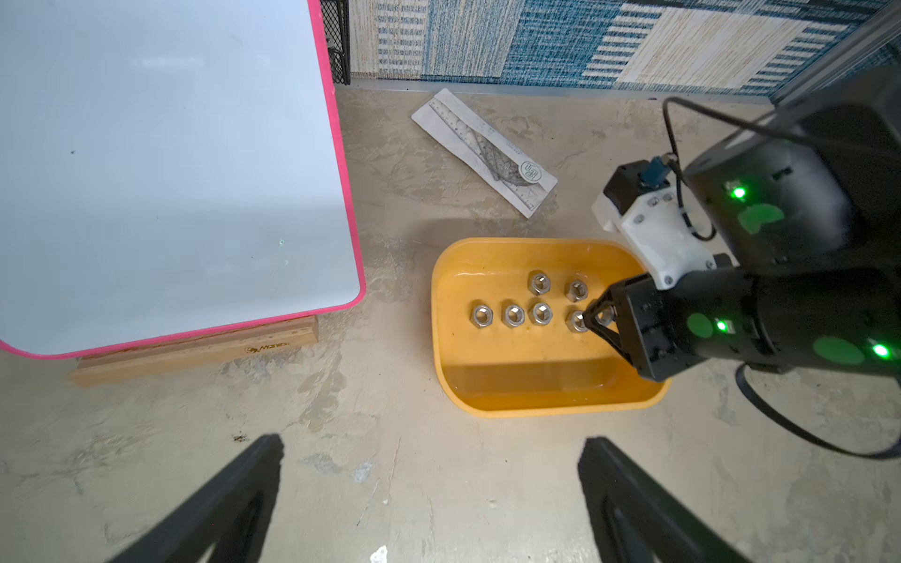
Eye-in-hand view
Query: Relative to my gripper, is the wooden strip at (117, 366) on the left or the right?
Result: left
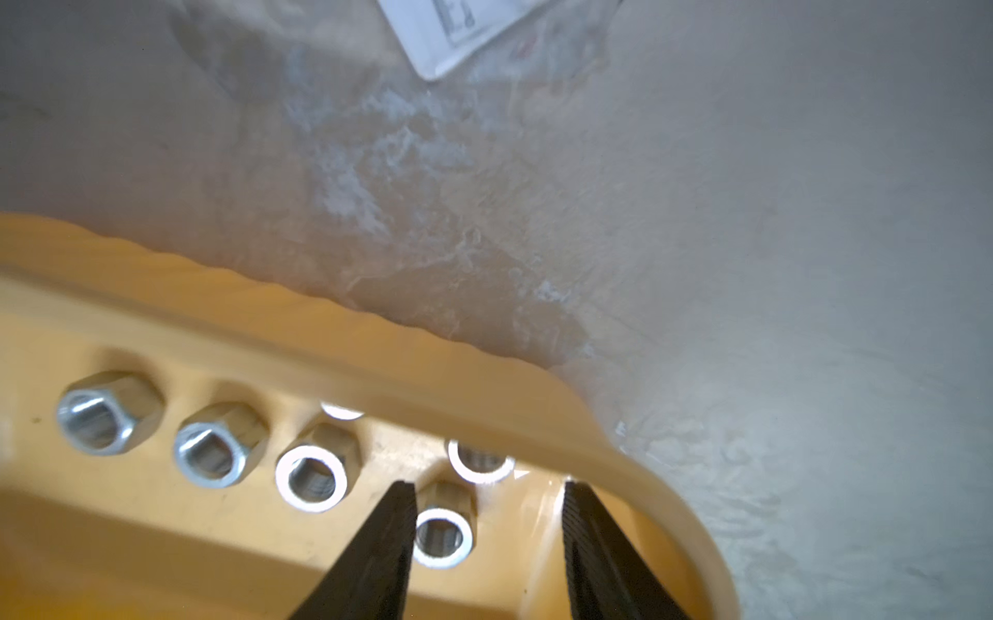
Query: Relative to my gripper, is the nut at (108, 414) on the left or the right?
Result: left
